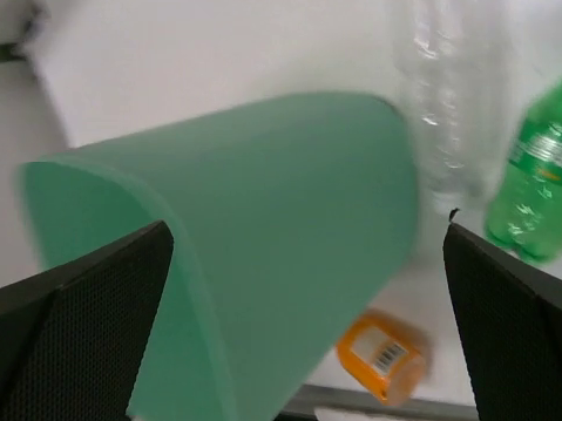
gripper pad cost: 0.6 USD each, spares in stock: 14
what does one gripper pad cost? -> Each gripper pad costs 0.6 USD.
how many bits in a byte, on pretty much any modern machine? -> 8 bits
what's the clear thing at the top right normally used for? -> It looks like a plastic bottle, normally used for holding drinks.
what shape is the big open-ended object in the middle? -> roughly cylindrical, like a cup
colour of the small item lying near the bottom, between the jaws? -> orange with a pale label
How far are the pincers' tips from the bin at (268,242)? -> About 118mm
